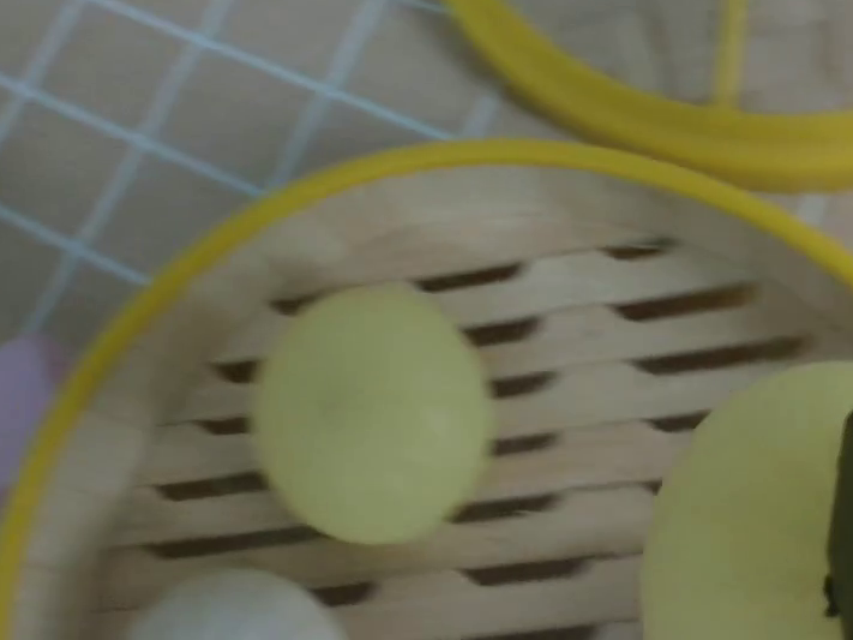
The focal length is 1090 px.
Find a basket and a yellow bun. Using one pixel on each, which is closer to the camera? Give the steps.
Basket: at (638, 289), depth ≈ 27.4 cm
Yellow bun: at (372, 410), depth ≈ 22.8 cm
Compare the depths: 22.8 < 27.4
Closer to the camera: yellow bun
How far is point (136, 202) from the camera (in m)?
0.344
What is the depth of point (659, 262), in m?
0.273
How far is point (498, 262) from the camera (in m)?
0.280
